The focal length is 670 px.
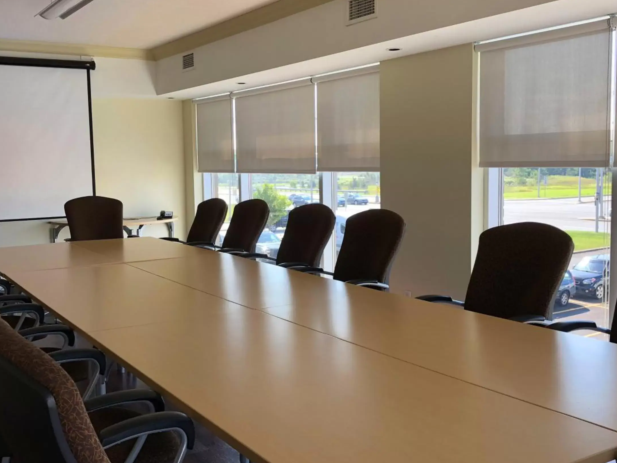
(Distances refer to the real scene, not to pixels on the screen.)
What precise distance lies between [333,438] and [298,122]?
18.2ft

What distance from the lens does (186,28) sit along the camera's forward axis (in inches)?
263

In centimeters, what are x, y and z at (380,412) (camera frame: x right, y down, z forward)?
(18, 44, 165)

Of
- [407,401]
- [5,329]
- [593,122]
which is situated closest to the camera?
[5,329]

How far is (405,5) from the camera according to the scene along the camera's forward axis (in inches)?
179

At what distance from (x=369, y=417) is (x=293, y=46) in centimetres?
450

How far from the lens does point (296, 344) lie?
227cm

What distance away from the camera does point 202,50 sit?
6939 mm

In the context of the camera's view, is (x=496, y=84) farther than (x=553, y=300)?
Yes

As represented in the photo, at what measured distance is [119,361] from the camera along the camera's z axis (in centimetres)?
214

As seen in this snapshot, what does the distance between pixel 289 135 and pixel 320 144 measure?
555 mm

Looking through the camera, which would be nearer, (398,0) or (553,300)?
(553,300)

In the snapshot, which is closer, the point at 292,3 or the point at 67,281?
the point at 67,281

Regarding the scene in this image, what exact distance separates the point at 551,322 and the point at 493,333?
1.37ft

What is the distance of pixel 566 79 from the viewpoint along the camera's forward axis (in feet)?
14.5

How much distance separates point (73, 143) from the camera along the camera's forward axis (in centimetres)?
737

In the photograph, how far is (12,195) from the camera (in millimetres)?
7063

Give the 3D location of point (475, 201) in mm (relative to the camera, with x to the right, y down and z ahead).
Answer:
(1228, -226, 5000)

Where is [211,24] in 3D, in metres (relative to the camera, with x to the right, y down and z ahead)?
(-0.95, -2.03, 6.50)

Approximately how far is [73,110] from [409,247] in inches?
165

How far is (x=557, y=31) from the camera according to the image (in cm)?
441

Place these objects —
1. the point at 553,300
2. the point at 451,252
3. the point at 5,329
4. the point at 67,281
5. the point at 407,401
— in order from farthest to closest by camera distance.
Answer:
the point at 451,252 → the point at 67,281 → the point at 553,300 → the point at 407,401 → the point at 5,329

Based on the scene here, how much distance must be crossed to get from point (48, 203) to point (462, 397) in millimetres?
6482
